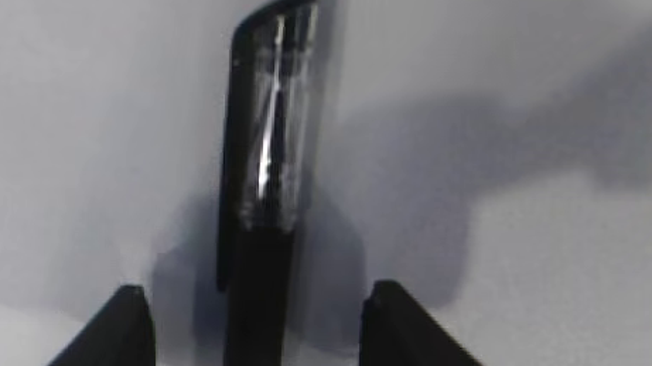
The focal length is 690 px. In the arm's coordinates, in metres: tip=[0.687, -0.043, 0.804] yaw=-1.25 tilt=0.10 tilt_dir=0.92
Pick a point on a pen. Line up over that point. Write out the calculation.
Pen: pixel (263, 256)
Going straight down, the gripper lands at: (251, 304)
Gap right in the picture ≈ 0.002 m
Gap up in the picture ≈ 0.012 m
Picture right, in the arm's axes = (cos(yaw), sin(yaw)) = (cos(-1.25), sin(-1.25)) = (0.315, -0.949)
Picture up, in the arm's axes = (-sin(yaw), cos(yaw)) = (0.949, 0.315)
Move = gap right × picture right + gap up × picture up = 0.002 × (0.315, -0.949) + 0.012 × (0.949, 0.315) = (0.012, 0.002) m
Goal = tip + move = (0.687, -0.043) + (0.012, 0.002) = (0.699, -0.041) m
Length of the move = √(0.012² + 0.002²) = 0.012 m
Already lined up (within 0.02 m)? 0.012 < 0.02, so yes
